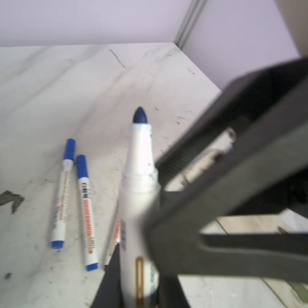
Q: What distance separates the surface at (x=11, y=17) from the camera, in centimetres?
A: 31.7 cm.
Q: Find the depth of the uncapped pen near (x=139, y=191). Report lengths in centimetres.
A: 5.7 cm.
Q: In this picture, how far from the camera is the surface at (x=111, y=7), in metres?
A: 0.429 m.
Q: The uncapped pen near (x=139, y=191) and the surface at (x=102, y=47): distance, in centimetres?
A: 48.7 cm.
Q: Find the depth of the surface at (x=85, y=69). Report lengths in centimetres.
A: 38.4 cm.
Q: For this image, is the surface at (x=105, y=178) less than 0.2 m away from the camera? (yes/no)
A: No.
